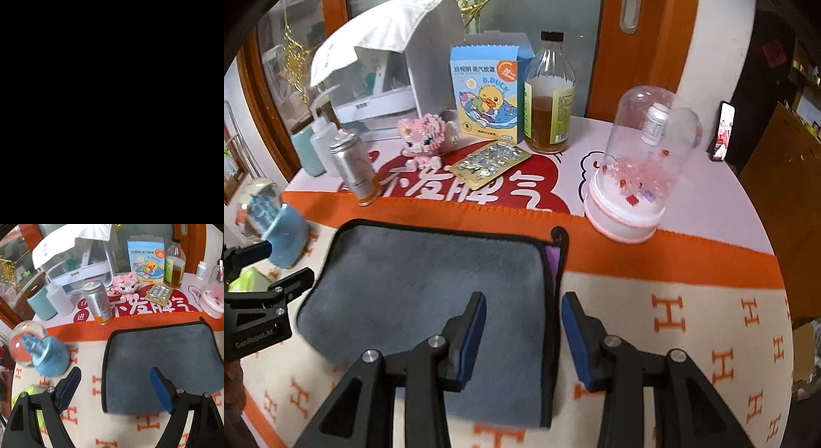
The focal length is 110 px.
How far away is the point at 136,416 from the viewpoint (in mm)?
159

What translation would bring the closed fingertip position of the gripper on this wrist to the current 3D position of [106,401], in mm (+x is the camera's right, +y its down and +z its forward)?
(-13, 74, 31)

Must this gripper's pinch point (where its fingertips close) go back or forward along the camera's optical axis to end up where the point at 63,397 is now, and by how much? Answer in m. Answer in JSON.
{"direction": "back", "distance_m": 0.065}

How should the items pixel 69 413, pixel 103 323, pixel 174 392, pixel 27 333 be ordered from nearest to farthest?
pixel 174 392
pixel 27 333
pixel 69 413
pixel 103 323

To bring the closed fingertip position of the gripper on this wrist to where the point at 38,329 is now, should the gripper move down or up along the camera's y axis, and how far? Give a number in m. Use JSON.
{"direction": "up", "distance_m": 0.054}

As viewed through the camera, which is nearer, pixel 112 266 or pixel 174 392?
pixel 174 392

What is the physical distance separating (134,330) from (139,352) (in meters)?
0.054

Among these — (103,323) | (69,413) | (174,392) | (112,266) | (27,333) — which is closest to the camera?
(174,392)

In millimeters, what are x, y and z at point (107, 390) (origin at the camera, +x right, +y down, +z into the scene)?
(-8, 100, 177)

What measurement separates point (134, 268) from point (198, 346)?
0.324 metres

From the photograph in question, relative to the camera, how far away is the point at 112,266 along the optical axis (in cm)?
32.3

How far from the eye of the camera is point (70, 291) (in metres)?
0.415

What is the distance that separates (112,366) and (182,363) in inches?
5.91

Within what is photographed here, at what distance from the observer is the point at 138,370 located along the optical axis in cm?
19.8

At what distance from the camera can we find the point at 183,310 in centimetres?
26.9

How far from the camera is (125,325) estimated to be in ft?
0.909

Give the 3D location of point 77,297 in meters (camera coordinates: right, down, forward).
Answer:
(-0.146, -0.163, 0.406)

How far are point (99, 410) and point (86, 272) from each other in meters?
0.400

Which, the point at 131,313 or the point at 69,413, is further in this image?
the point at 131,313

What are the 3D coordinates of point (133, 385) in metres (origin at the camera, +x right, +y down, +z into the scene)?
(0.040, 0.091, 0.181)

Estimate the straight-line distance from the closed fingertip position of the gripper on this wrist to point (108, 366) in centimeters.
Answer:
8.7

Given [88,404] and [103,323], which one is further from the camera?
[103,323]

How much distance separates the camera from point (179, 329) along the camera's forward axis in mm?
224

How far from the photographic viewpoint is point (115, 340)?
9.51 inches

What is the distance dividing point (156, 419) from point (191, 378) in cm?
10.9

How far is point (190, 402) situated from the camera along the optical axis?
0.162 feet

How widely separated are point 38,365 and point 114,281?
0.296 m
